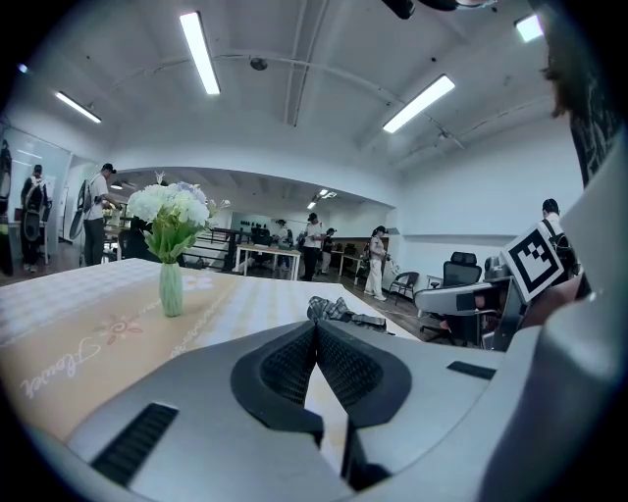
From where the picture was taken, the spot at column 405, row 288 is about 3.1 m away.
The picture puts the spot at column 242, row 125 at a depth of 2.4 m.
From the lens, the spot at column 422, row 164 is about 2.8 m away.
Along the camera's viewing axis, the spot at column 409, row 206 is 3.2 m out.
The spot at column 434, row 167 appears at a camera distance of 2.5 m.
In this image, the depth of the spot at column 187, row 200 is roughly 0.2 m.
